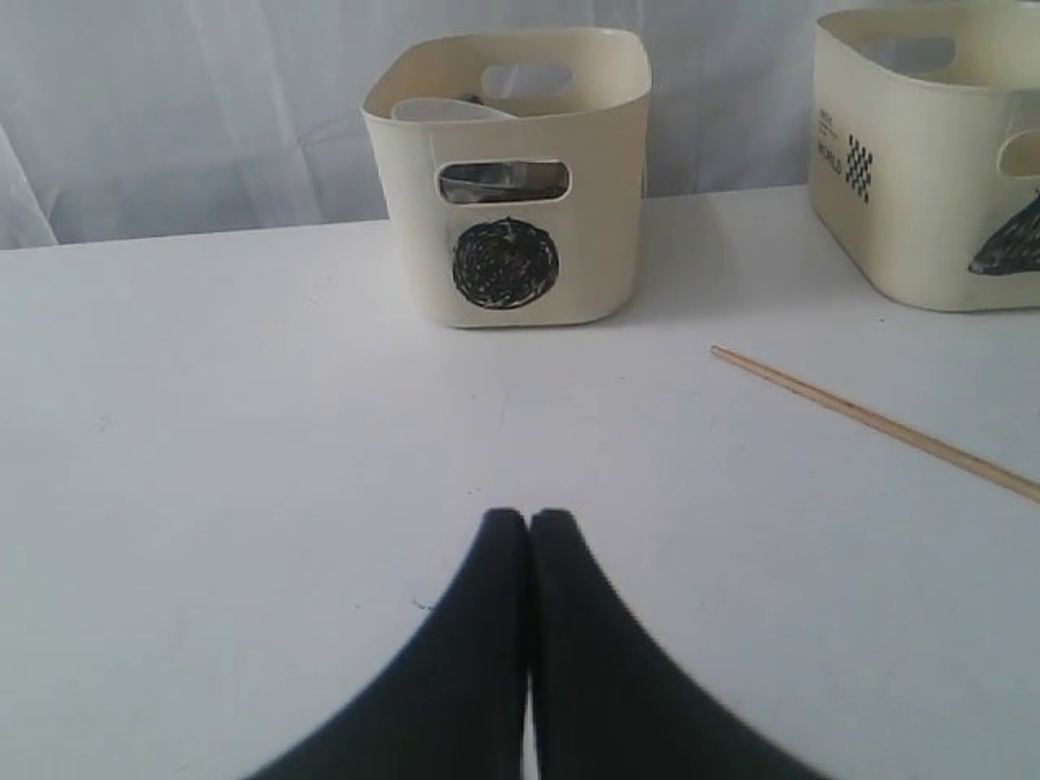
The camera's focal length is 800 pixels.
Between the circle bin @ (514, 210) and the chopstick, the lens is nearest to the chopstick.
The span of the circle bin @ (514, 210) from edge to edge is 15.6 cm.
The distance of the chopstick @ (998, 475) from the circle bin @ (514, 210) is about 28.3 cm.
